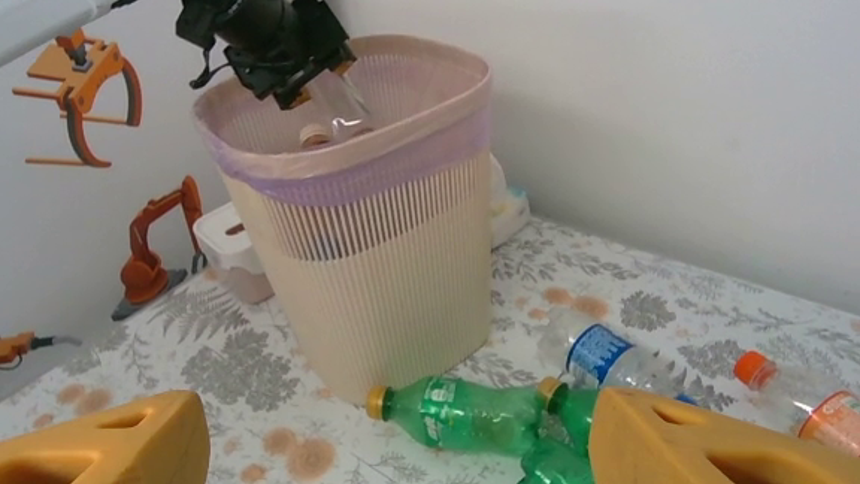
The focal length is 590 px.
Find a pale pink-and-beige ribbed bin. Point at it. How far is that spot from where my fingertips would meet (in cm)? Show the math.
Where the fingertips would meet: pixel (399, 419), depth ≈ 9.4 cm
Pale pink-and-beige ribbed bin: pixel (369, 227), depth ≈ 47.3 cm
Forward = object depth - fingertip depth = 47.3 - 9.4 = 37.9 cm
Right of the fingertips ≈ -2.2 cm
Down from the fingertips ≈ -1.6 cm
Straight-line distance = √(forward² + right² + down²) = √(37.9² + (-2.2)² + (-1.6)²) = 38.0 cm
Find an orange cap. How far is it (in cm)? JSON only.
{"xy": [754, 366], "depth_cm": 51.1}
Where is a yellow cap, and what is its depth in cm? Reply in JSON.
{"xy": [375, 396], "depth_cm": 55.0}
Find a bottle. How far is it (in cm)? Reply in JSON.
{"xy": [809, 407], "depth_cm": 46.4}
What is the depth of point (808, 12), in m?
0.542
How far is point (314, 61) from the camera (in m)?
0.504
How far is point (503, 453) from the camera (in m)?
0.508
